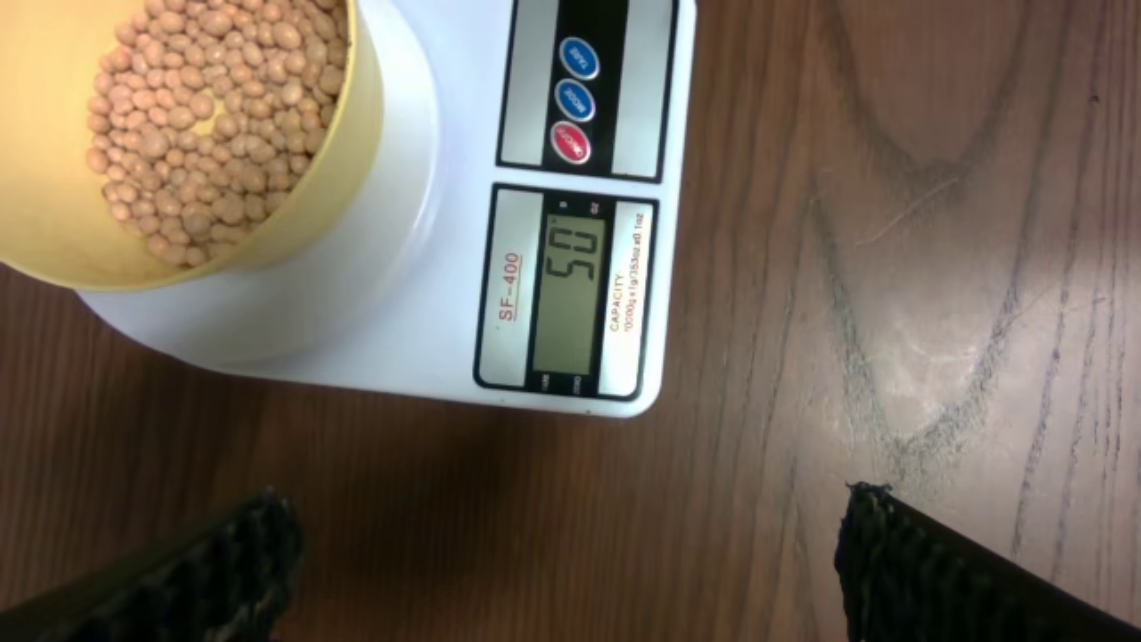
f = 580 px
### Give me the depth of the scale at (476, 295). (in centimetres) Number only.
19

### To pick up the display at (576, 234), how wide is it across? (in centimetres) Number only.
2

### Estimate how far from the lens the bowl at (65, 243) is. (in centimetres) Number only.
16

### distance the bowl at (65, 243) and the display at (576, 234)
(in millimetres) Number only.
145

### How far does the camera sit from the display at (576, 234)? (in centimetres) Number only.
20

